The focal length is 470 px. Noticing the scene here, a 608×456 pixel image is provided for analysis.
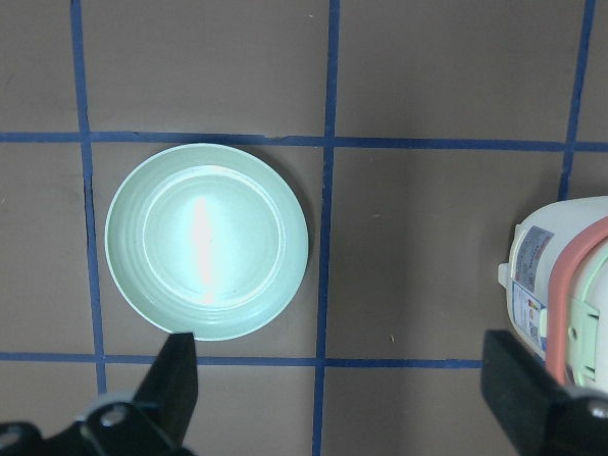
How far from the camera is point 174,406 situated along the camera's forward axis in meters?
0.12

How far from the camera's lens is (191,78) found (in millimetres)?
463

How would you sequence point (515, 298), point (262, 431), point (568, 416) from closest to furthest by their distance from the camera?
point (568, 416) → point (515, 298) → point (262, 431)

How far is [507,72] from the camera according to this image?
1.536 ft

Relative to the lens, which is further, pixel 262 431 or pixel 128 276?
pixel 262 431

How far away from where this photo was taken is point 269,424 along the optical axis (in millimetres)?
516

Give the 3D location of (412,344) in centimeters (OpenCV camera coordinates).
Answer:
(11.6, 12.4, 50.6)

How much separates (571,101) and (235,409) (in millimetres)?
474

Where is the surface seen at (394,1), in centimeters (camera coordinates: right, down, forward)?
(8.7, -21.9, 45.6)

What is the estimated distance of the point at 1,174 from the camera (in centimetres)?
47.4

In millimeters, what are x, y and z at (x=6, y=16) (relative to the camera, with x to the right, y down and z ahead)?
(-288, -205, 452)

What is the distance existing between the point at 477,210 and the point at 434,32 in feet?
0.60

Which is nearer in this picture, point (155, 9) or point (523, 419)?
point (523, 419)

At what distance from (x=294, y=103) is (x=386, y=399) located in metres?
0.33

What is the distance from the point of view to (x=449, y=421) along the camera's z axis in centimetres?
51.9

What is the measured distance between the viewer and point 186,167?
1.544 ft

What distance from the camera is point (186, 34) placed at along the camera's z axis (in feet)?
1.50

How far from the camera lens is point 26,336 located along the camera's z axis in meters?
0.50

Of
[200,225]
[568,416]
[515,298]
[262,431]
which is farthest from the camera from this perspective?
[262,431]

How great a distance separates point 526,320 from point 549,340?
0.06 m

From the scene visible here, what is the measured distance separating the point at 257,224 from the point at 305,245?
53mm

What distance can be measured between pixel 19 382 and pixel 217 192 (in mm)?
300

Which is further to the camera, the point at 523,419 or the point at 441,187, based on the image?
the point at 441,187
